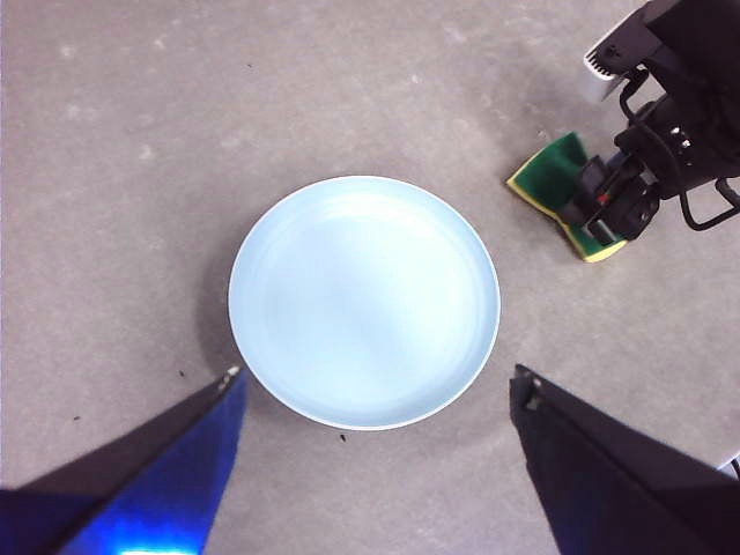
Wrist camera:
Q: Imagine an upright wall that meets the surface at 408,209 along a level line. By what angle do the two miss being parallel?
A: 56°
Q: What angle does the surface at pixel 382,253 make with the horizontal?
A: 1°
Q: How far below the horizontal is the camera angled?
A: 66°
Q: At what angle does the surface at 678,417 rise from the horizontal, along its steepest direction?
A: 0°
